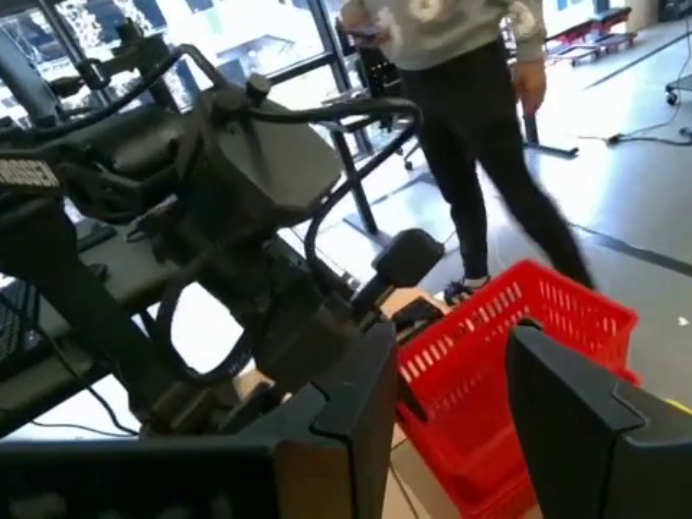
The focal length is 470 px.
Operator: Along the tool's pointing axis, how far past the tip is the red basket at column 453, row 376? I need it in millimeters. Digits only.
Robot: 277
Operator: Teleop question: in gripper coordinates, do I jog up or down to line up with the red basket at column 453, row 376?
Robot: down
